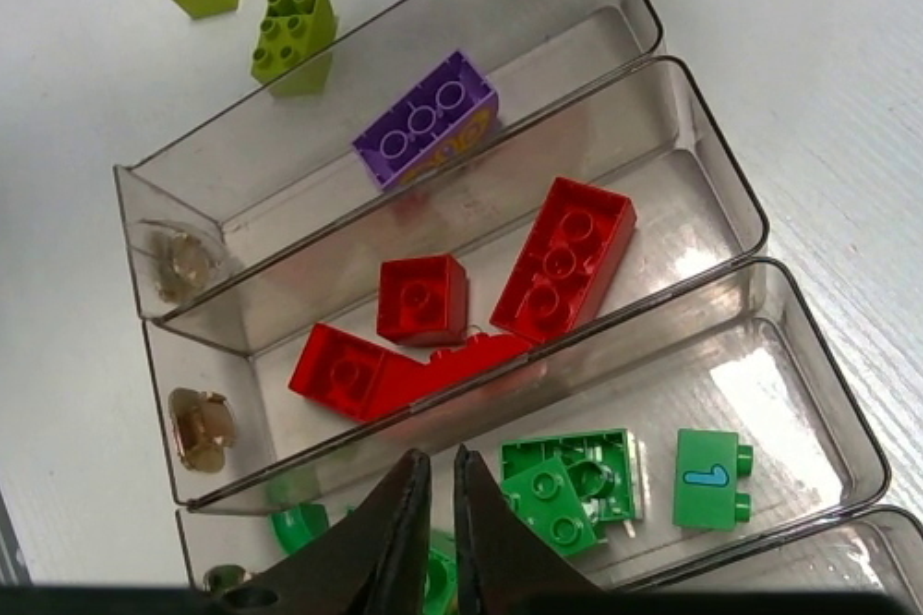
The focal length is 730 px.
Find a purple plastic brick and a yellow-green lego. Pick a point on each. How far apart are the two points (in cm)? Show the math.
Purple plastic brick: pixel (442, 119), depth ≈ 31.6 cm
Yellow-green lego: pixel (298, 26), depth ≈ 35.3 cm
Offset across the image ≈ 9.4 cm
Depth offset = 35.3 − 31.6 = 3.7 cm
Distance = √(offset across the image² + depth offset²) = √(9.4² + 3.7²) = 10.1 cm
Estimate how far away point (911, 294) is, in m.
0.253
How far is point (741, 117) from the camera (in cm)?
28.7
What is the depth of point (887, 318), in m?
0.254
